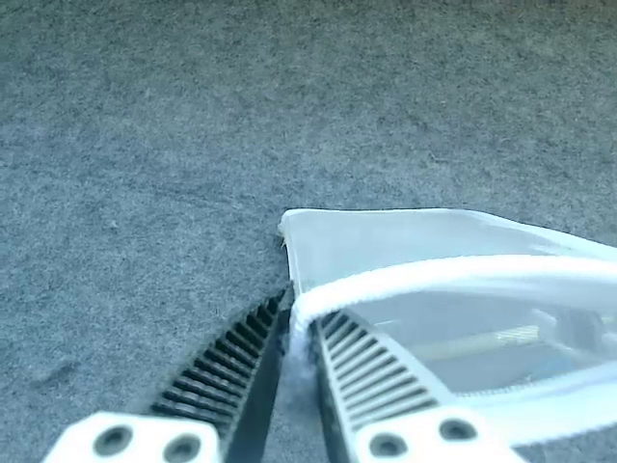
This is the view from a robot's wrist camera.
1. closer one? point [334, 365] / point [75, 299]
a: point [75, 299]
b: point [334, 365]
b: point [334, 365]
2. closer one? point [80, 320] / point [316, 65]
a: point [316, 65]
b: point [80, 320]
b: point [80, 320]
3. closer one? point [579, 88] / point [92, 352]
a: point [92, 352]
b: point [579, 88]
a: point [92, 352]
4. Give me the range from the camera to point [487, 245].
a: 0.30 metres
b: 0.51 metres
a: 0.30 metres
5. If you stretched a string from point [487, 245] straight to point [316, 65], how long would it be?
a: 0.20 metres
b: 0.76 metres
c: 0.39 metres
a: 0.20 metres
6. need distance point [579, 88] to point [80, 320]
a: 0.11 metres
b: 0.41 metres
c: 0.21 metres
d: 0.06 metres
b: 0.41 metres
